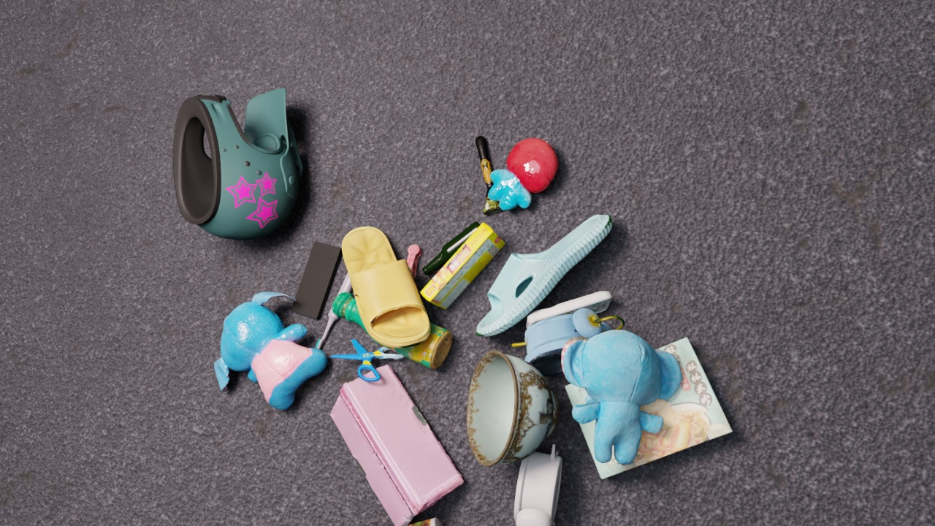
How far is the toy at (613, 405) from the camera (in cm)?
92.2
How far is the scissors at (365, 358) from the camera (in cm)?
111.4
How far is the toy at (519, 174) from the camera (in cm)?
109.9
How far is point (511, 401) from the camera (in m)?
0.900
